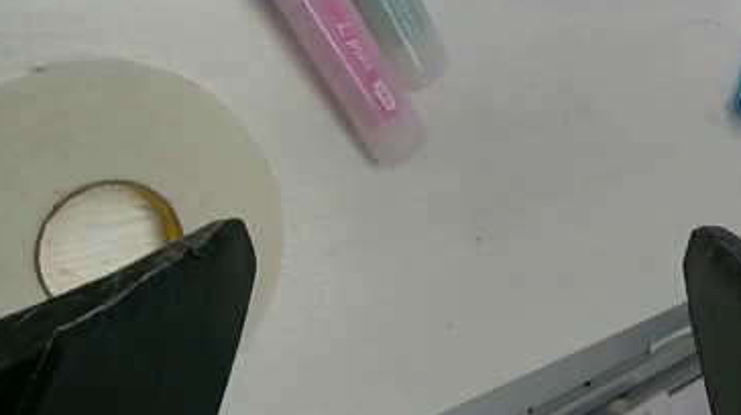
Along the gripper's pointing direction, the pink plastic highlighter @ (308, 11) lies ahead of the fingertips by 12.2 cm.
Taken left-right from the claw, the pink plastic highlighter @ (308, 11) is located 5.7 cm left.
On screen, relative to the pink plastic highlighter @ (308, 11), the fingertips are lower.
